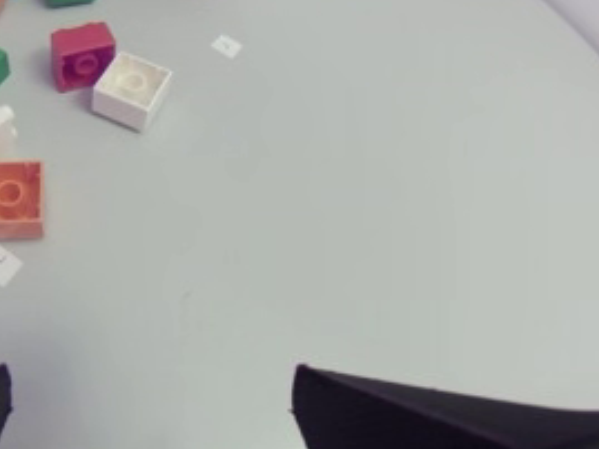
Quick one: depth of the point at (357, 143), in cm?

31.3 cm.

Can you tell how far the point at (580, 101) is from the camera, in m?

0.481 m.

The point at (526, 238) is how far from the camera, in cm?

34.2 cm.

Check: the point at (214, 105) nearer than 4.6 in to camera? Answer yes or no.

No.

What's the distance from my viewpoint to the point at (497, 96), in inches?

16.0 in.

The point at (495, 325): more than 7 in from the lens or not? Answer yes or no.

Yes.

